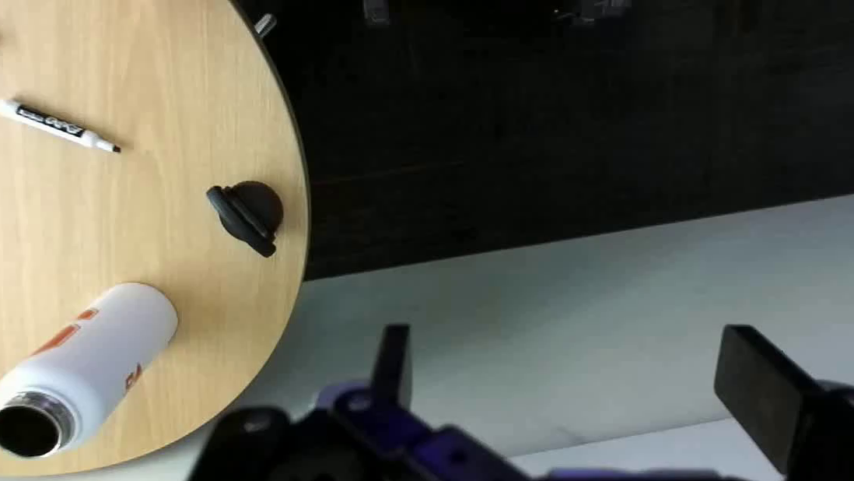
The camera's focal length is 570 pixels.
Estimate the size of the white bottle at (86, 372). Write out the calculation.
True size ≈ 23.4 cm
Endpoints: (0, 445), (170, 303)
Apparent size = √((170 - 0)² + (445 - 303)²) = 222 px
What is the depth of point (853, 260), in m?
1.058
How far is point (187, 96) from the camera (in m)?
0.615
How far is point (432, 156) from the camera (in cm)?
143.4
